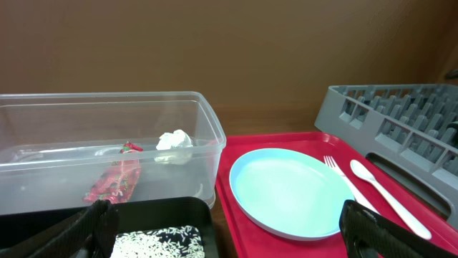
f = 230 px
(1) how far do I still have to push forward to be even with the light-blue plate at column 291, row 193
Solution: 20.5 cm
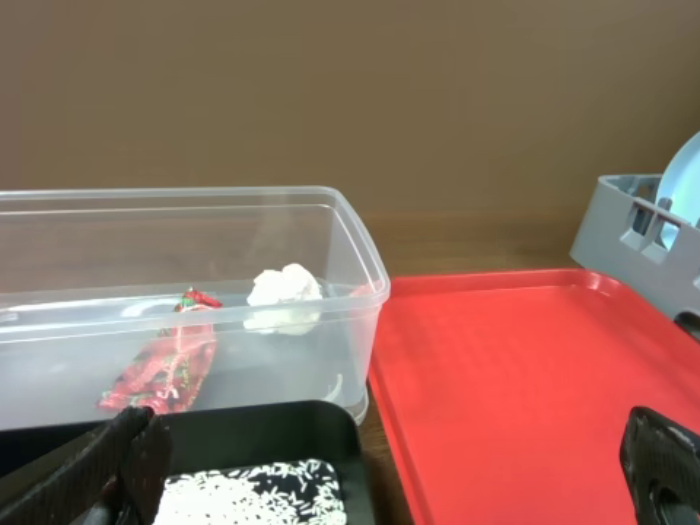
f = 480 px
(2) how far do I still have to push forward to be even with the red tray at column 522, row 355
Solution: 25.6 cm
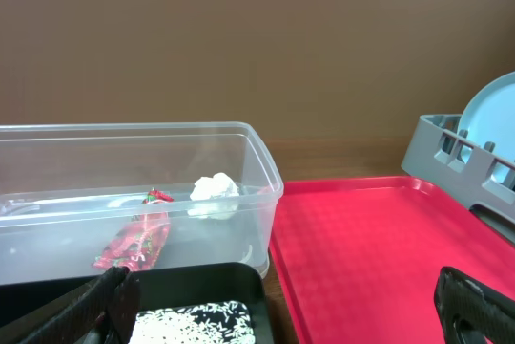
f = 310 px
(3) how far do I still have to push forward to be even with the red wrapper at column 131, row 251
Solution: 12.9 cm
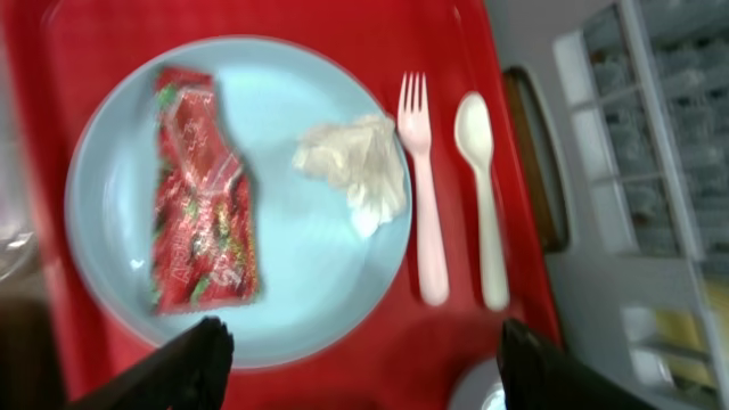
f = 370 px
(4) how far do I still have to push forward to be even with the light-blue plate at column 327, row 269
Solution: 12.1 cm
